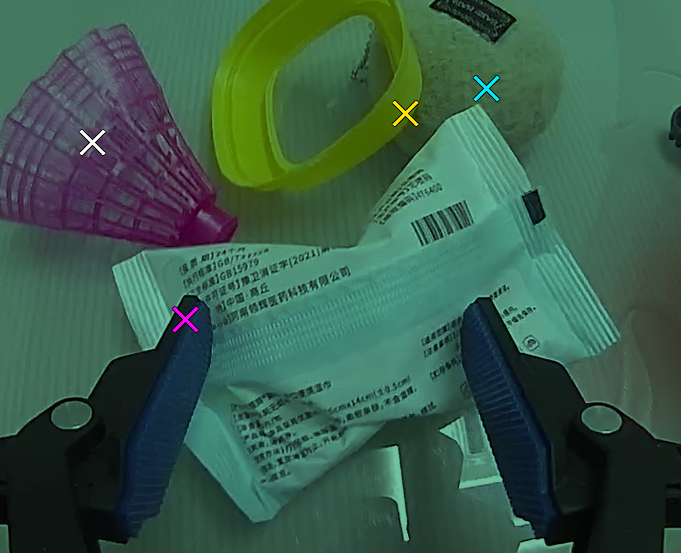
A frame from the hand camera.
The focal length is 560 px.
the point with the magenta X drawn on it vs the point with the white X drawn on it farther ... the point with the white X drawn on it
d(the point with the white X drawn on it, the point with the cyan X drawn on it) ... 108mm
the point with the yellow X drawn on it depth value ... 137mm
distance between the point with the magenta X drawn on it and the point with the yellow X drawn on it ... 74mm
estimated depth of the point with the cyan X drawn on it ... 144mm
